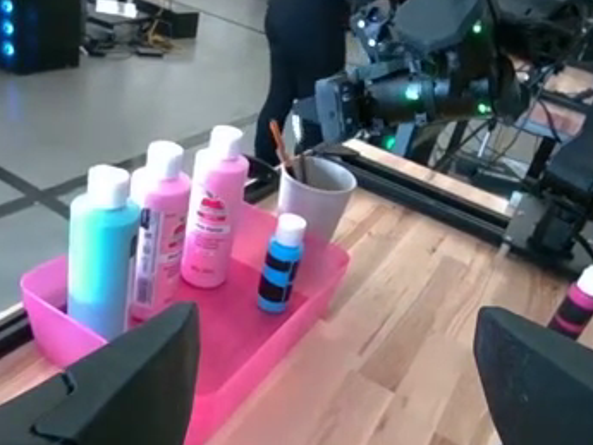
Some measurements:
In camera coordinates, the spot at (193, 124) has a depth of 127.4 inches.
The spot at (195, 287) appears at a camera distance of 22.2 inches.
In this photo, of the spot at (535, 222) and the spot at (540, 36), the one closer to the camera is the spot at (540, 36).
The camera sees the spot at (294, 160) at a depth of 23.8 inches.
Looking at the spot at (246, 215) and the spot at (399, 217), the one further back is the spot at (399, 217).
